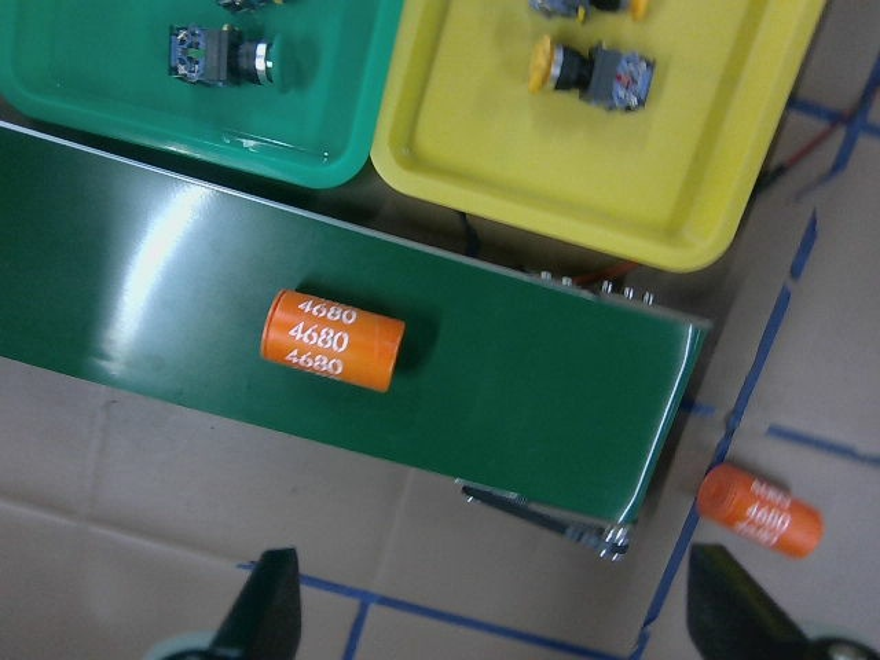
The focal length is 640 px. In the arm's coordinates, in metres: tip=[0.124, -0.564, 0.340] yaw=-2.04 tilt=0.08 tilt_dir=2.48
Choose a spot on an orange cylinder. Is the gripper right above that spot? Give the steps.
Orange cylinder: pixel (316, 336)
Spot straight below the gripper: (467, 349)
Gap right in the image ≈ -0.093 m
Gap up in the image ≈ 0.017 m
Image right, in the arm's axes = (cos(yaw), sin(yaw)) = (cos(-2.04), sin(-2.04)) = (-0.452, -0.892)
Image up, in the arm's axes = (-sin(yaw), cos(yaw)) = (0.892, -0.452)
Move = gap right · image right + gap up · image up = -0.093 · (-0.452, -0.892) + 0.017 · (0.892, -0.452) = (0.057, 0.075) m
Goal = tip + move = (0.124, -0.564) + (0.057, 0.075) = (0.181, -0.489) m
Distance to move = √(0.057² + 0.075²) = 0.094 m
Lined up (within 0.02 m)? 0.094 ≥ 0.02, so no
